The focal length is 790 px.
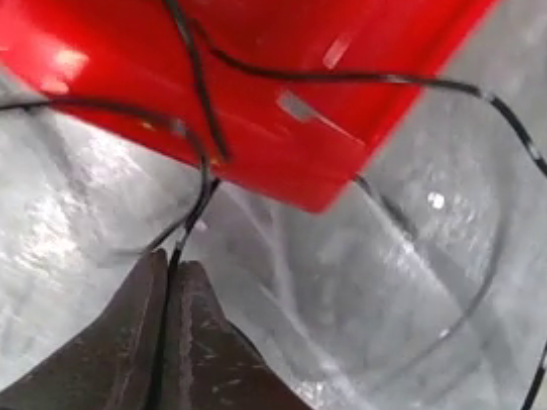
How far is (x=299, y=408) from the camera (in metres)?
0.083

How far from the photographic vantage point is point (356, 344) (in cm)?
17.6

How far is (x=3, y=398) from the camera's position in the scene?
0.271 ft

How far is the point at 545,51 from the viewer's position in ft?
0.528

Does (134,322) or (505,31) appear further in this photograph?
(505,31)

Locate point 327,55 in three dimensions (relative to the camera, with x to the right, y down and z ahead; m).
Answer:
(0.009, -0.025, 0.134)

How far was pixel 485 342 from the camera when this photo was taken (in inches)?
6.91

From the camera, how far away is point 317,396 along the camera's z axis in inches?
7.05

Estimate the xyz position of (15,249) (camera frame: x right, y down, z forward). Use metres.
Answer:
(-0.057, 0.010, 0.172)

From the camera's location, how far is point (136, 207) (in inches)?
6.67

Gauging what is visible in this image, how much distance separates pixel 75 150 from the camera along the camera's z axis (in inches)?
6.56

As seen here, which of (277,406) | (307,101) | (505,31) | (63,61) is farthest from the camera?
(505,31)

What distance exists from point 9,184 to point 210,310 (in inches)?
2.94

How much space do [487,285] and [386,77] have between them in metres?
0.063

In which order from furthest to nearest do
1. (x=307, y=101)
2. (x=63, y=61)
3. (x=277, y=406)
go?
(x=307, y=101), (x=63, y=61), (x=277, y=406)

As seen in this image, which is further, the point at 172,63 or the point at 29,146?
the point at 29,146

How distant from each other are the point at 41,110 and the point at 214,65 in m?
0.056

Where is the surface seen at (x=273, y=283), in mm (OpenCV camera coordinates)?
(0, 17, 173)

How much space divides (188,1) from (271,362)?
0.080 m

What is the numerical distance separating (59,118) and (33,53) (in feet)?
0.202

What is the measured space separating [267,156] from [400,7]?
3.3 centimetres

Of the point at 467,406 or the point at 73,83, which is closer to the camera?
the point at 73,83

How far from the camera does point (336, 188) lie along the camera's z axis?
13.2 cm
